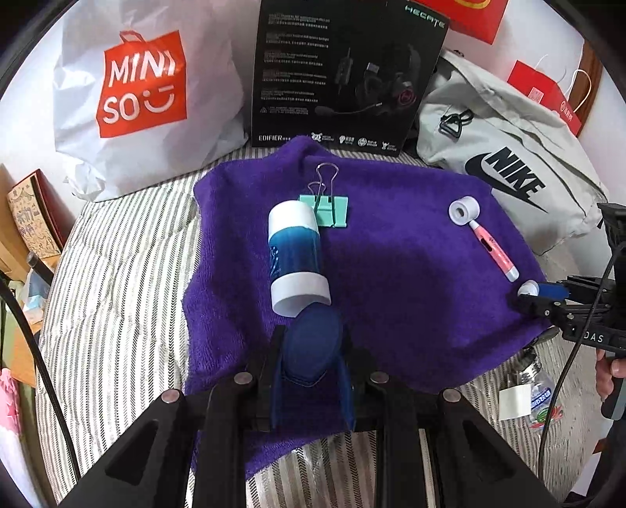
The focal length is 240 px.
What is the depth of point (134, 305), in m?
0.147
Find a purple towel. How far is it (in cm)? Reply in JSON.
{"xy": [420, 295], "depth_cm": 18.0}
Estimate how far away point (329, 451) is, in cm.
11.6
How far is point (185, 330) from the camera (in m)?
0.146
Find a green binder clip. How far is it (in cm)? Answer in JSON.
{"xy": [329, 208], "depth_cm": 19.5}
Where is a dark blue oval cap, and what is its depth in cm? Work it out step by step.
Position in the image: (312, 342)
Opposite edges: (285, 336), (339, 352)
Apparent size = √((339 − 285)² + (352 − 336)²) = 56 px
Physical size ≈ 2.3 cm
Distance from the camera = focal length × physical size / apparent size = 240 × 2.3 / 56 = 9.9 cm
